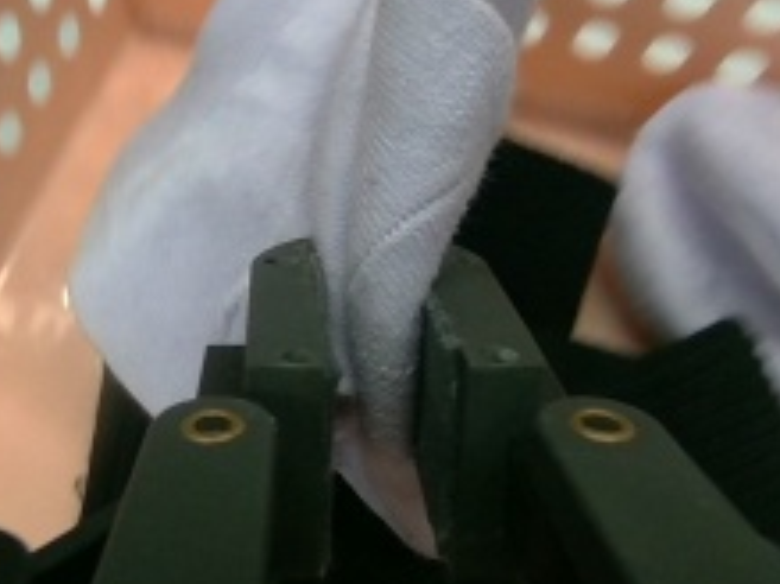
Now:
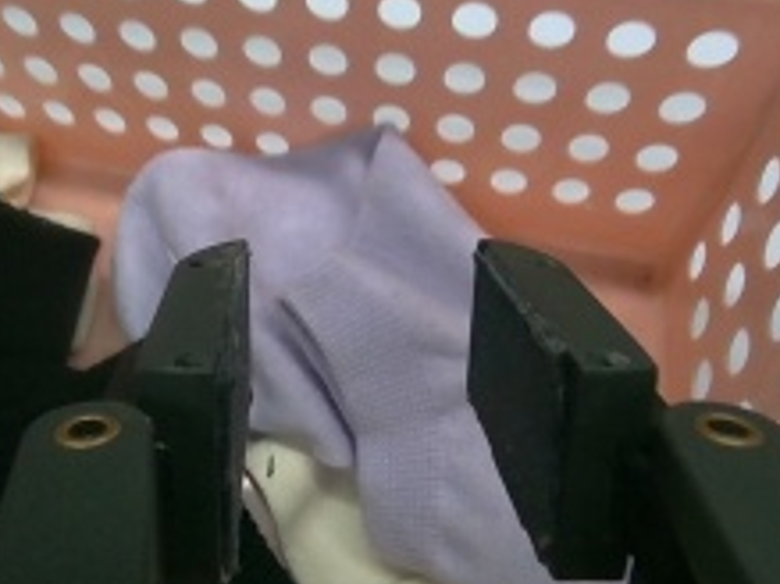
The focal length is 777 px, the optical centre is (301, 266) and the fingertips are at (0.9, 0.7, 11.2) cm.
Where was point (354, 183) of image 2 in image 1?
out of view
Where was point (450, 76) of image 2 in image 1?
out of view
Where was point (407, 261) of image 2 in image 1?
out of view
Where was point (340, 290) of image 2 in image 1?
out of view
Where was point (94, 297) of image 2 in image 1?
[601, 257]
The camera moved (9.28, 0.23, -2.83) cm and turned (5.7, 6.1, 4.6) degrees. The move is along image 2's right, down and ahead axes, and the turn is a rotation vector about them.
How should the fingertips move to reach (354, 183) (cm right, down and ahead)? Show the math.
Match in image 1: out of view, so can't triangulate
Depth by eye ≈ 18.3 cm
Right of the camera = (x - centre x) · depth / focal length = (354 - 301) · 18.3 / 777 = 1.2 cm
Down from the camera = (y - centre y) · depth / focal length = (183 - 266) · 18.3 / 777 = -2.0 cm
From the fingertips = (right, down, depth) - fingertips = (1.2, -2.0, 18.3) - (0.9, 0.7, 11.2) = (0.3, -2.7, 7.1) cm
Between the fingers? no
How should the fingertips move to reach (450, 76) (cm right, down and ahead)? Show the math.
Match in image 1: out of view, so can't triangulate
Depth by eye ≈ 16.5 cm
Right of the camera = (x - centre x) · depth / focal length = (450 - 301) · 16.5 / 777 = 3.2 cm
Down from the camera = (y - centre y) · depth / focal length = (76 - 266) · 16.5 / 777 = -4.0 cm
From the fingertips = (right, down, depth) - fingertips = (3.2, -4.0, 16.5) - (0.9, 0.7, 11.2) = (2.3, -4.7, 5.3) cm
Between the fingers? no
